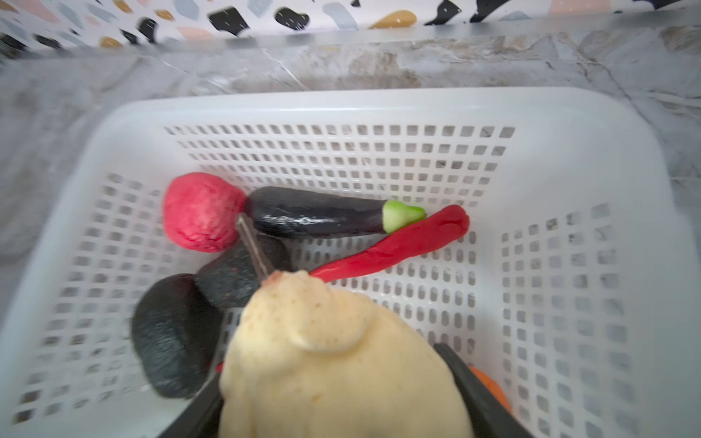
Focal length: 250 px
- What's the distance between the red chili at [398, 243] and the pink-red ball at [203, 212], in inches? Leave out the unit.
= 6.3
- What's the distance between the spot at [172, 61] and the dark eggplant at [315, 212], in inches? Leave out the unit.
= 13.8
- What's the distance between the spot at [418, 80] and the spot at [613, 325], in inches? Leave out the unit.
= 9.6
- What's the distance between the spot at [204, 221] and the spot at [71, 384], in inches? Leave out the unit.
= 5.5
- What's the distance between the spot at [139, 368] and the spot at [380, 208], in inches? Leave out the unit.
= 9.8
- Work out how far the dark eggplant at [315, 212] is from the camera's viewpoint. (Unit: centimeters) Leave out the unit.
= 20.3
